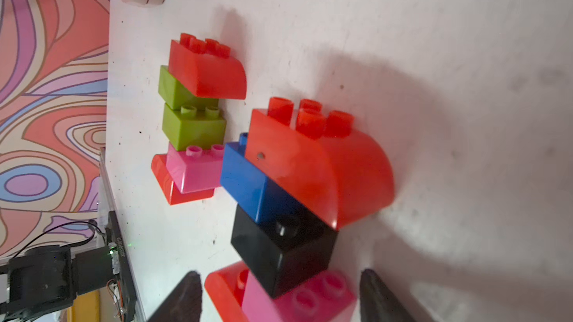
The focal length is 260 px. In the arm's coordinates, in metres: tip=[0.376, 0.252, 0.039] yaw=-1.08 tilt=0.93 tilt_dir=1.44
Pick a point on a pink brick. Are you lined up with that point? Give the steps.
Pink brick: pixel (296, 311)
Going straight down, the gripper lands at: (286, 283)
Error right in the image ≈ 0.005 m
Error up in the image ≈ -0.008 m
Image right, in the arm's axes = (cos(yaw), sin(yaw)) = (cos(-1.08), sin(-1.08)) = (0.471, -0.882)
Image up, in the arm's axes = (-sin(yaw), cos(yaw)) = (0.882, 0.471)
Move = error right × image right + error up × image up = 0.005 × (0.471, -0.882) + (-0.008) × (0.882, 0.471) = (-0.005, -0.008) m
Target = tip + move = (0.376, 0.252) + (-0.005, -0.008) = (0.371, 0.244) m
Length of the move = √((-0.005)² + (-0.008)²) = 0.009 m
Lined up (within 0.02 m)? 0.009 < 0.02, so yes
